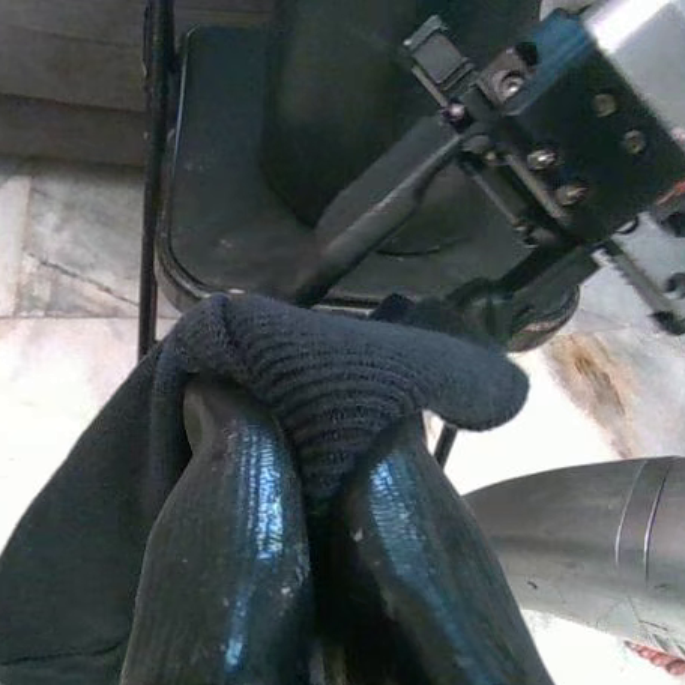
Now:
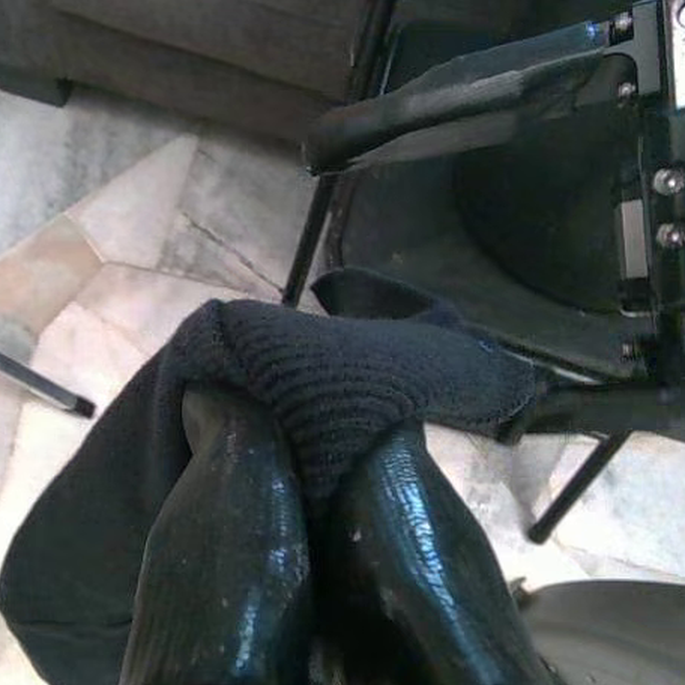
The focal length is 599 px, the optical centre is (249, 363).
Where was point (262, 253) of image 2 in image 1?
[118, 277]
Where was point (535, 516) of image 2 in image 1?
hidden
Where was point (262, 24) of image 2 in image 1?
[58, 54]
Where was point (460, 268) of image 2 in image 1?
[285, 240]
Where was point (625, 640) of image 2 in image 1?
[491, 530]
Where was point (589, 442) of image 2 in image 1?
hidden
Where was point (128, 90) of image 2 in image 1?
out of view
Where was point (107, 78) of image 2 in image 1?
out of view
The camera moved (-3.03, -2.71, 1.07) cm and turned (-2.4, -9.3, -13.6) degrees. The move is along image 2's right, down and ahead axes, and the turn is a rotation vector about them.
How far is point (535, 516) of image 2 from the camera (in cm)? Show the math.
Same point in image 1: hidden, so can't triangulate
Estimated depth ≈ 75.4 cm
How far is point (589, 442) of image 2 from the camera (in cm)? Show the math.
Same point in image 1: hidden, so can't triangulate
Estimated depth ≈ 79.1 cm
